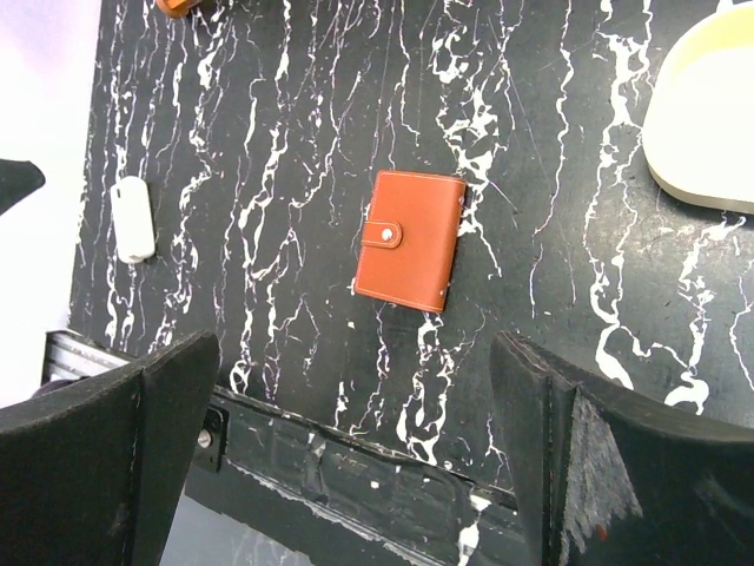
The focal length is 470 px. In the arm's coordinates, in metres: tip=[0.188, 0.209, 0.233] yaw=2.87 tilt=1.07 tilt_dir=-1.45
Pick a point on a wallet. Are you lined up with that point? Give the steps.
Wallet: pixel (409, 235)
Spot straight below the gripper: (532, 327)
Error right in the picture ~ -0.089 m
Error up in the picture ~ 0.072 m
Picture right, in the arm's axes = (cos(yaw), sin(yaw)) = (cos(2.87), sin(2.87)) = (-0.963, 0.268)
Picture up, in the arm's axes = (-sin(yaw), cos(yaw)) = (-0.268, -0.963)
Move = error right * picture right + error up * picture up = -0.089 * (-0.963, 0.268) + 0.072 * (-0.268, -0.963) = (0.066, -0.093) m
New position = tip + move = (0.188, 0.209) + (0.066, -0.093) = (0.254, 0.116) m
Length of the move = sqrt(0.066**2 + (-0.093)**2) = 0.114 m
Lined up (within 0.02 m)? 0.114 >= 0.02, so no
